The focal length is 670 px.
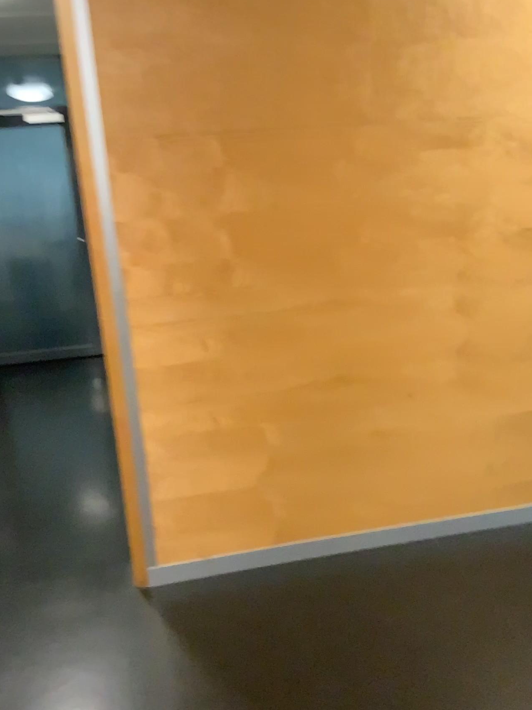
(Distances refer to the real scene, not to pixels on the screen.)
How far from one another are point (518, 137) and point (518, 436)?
1129mm

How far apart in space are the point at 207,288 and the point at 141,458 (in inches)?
25.0

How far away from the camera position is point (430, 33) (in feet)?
7.18

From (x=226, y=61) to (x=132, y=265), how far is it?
2.29ft

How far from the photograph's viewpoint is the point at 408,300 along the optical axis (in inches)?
94.8

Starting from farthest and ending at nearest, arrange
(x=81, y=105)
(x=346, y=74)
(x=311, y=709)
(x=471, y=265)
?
(x=471, y=265)
(x=346, y=74)
(x=81, y=105)
(x=311, y=709)

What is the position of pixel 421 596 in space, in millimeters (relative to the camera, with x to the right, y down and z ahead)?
(521, 810, 2241)

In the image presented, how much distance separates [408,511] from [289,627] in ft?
2.42

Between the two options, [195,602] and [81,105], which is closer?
[81,105]

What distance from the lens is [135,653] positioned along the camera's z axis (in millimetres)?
2066

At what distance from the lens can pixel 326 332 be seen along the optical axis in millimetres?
2374

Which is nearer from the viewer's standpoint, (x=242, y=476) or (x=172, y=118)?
(x=172, y=118)

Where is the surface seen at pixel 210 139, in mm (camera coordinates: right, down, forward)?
(-175, -680, 2127)

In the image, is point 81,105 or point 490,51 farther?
point 490,51

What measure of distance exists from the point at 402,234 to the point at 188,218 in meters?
0.75

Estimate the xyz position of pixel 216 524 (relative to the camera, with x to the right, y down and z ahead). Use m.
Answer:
(-0.18, 0.62, 2.47)

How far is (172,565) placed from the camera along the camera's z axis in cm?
246

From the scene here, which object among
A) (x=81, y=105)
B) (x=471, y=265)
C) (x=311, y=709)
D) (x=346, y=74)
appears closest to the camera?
(x=311, y=709)

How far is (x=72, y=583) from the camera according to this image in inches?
96.4

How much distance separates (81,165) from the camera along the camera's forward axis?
206 centimetres

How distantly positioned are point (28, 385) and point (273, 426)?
3016mm

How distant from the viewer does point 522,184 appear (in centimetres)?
239

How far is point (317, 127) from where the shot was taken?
219 cm
